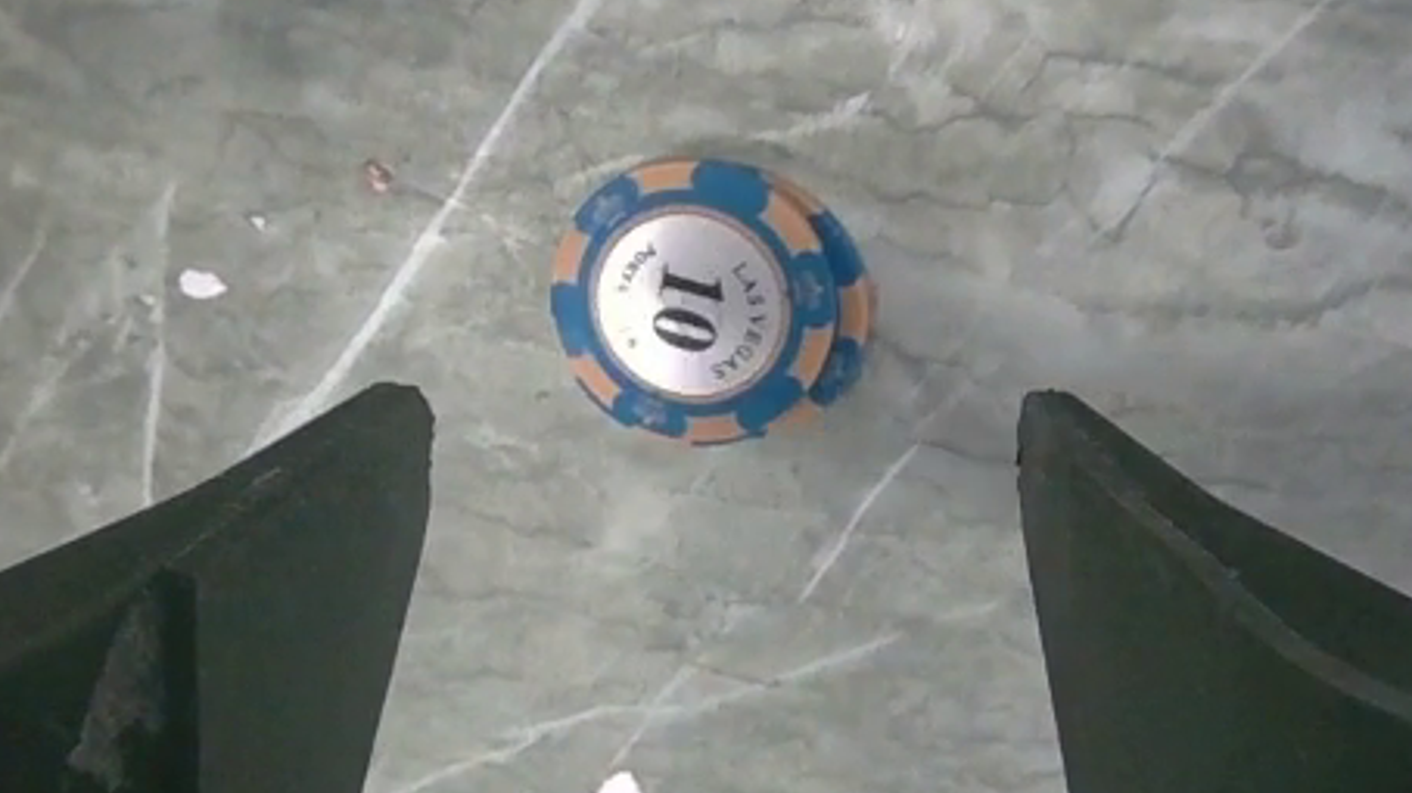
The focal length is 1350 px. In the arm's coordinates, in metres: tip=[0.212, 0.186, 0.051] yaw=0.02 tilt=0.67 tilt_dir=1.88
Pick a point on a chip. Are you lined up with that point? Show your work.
Chip: pixel (692, 272)
Going straight down, the gripper lands at: (787, 319)
Error right in the image: about -0.014 m
Error up in the image: about 0.006 m
Image right, in the arm's axes = (cos(yaw), sin(yaw)) = (cos(0.02), sin(0.02)) = (1.000, 0.020)
Image up, in the arm's axes = (-sin(yaw), cos(yaw)) = (-0.020, 1.000)
Move = error right * image right + error up * image up = -0.014 * (1.000, 0.020) + 0.006 * (-0.020, 1.000) = (-0.014, 0.006) m
Goal = tip + move = (0.212, 0.186) + (-0.014, 0.006) = (0.198, 0.192) m
Length of the move = sqrt((-0.014)^2 + 0.006^2) = 0.015 m
Lined up (within 0.02 m)? 0.015 < 0.02, so yes
